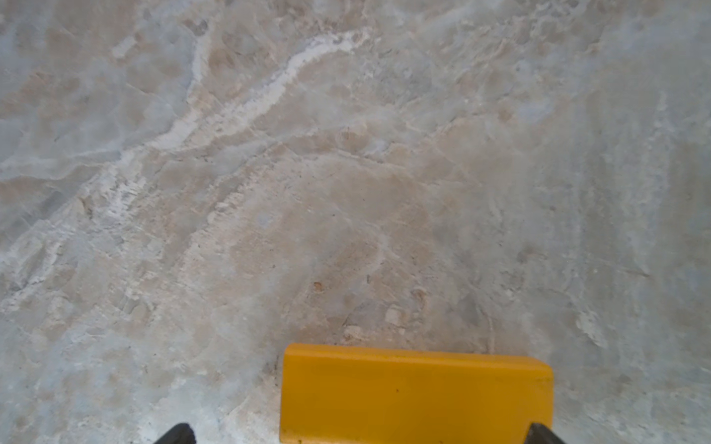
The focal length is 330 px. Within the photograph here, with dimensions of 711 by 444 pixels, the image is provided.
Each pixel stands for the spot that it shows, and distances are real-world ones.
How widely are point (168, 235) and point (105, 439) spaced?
7.9 cm

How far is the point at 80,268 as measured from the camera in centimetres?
13.4

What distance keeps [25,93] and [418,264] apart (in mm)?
177

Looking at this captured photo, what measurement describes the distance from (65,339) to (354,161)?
13.4 centimetres

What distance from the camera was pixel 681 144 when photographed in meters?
0.138

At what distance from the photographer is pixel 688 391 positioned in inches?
4.98

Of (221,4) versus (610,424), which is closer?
(610,424)

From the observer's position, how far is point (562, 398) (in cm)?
12.7

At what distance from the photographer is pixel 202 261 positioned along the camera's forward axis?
0.134 metres

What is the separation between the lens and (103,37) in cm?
14.6

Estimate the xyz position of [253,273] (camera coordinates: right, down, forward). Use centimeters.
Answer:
(-4.1, 2.0, 13.4)

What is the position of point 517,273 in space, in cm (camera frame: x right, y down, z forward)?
(6.5, 2.0, 13.3)

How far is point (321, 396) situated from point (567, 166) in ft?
0.415

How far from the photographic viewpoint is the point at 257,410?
5.00 inches

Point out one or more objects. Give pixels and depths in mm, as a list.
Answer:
- yellow block (415, 399): 109 mm

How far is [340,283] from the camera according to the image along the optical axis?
133 millimetres
